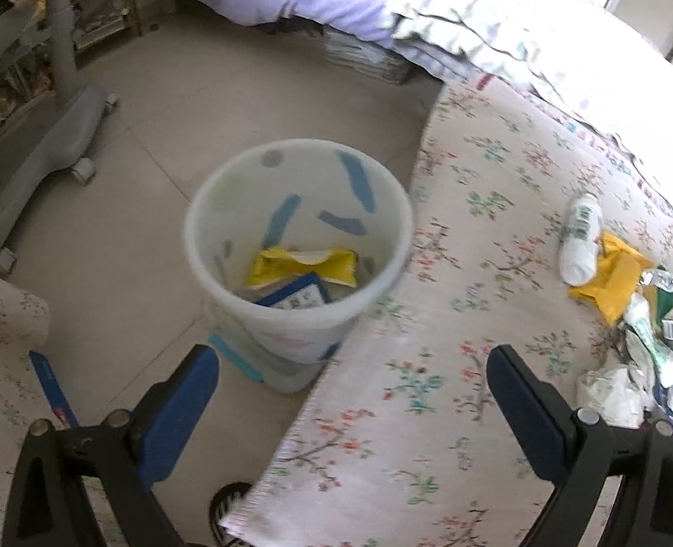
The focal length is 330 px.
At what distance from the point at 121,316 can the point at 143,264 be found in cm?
10.9

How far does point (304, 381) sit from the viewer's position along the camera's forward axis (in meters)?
0.372

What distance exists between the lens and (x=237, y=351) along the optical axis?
0.377 m

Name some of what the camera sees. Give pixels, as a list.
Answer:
- bin (299, 249)

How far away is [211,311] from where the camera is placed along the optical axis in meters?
0.390

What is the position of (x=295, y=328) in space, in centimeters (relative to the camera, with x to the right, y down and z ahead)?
(-2.7, 3.7, 21.2)

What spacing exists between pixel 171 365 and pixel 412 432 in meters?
0.435

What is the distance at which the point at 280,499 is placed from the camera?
0.160 meters

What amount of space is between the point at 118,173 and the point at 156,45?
75.5 centimetres

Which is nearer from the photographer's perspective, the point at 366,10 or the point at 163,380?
the point at 163,380

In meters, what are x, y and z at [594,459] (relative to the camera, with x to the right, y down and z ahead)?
(0.056, 0.042, 0.045)

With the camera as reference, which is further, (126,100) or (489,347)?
(126,100)

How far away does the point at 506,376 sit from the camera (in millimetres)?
88

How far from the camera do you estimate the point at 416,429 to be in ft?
0.589

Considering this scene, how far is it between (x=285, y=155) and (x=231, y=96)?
640 millimetres

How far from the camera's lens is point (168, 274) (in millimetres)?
536

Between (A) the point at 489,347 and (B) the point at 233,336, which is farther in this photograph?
(B) the point at 233,336

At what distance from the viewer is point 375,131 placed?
29.50 inches
